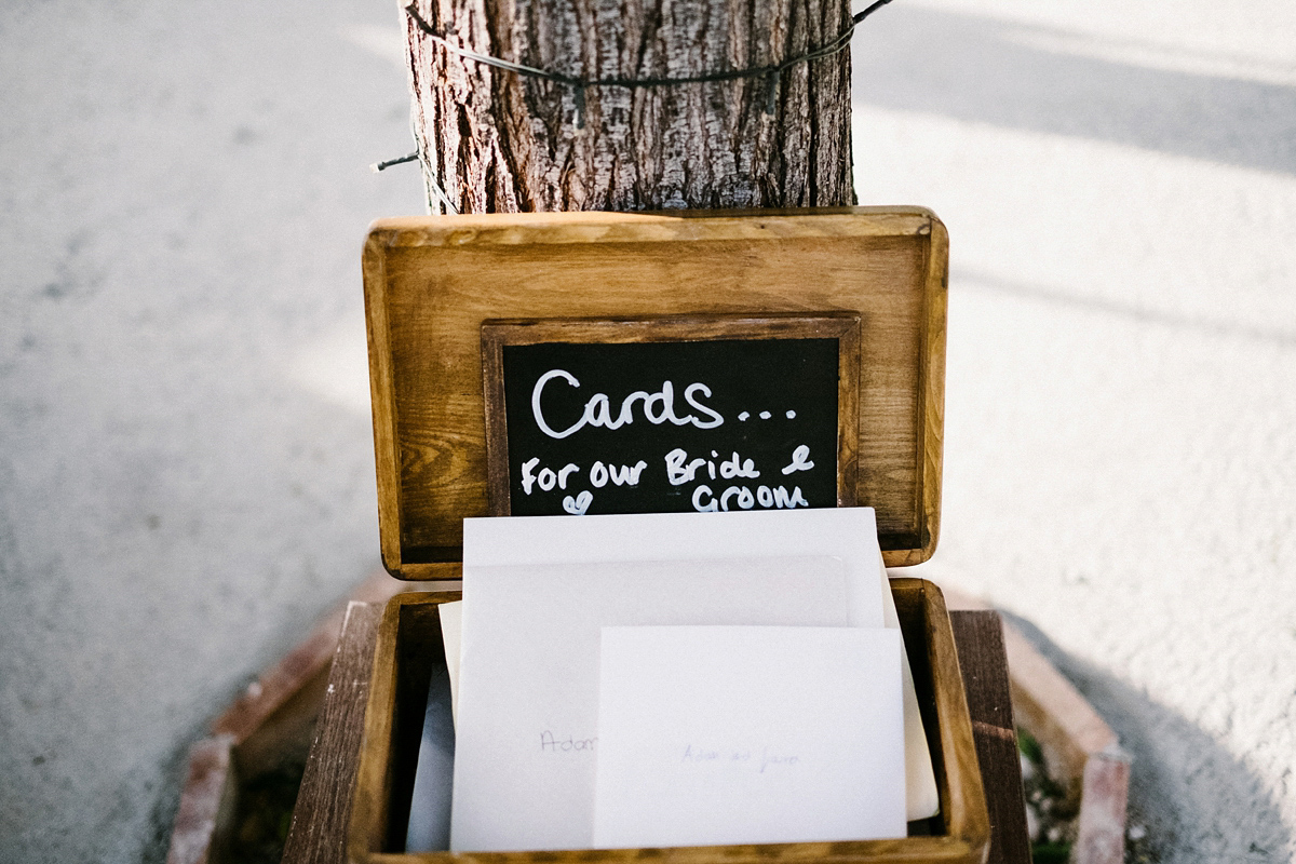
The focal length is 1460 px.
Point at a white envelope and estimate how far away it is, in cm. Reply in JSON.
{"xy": [728, 541], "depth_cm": 69.4}
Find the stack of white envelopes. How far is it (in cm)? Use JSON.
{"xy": [675, 687], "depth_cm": 65.6}
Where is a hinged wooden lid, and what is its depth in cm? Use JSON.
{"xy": [644, 280], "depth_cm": 68.7}
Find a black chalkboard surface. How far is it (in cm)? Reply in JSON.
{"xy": [672, 414], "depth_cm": 71.2}
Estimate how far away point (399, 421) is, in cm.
70.5
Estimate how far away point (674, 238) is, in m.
0.667
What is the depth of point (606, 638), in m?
0.665
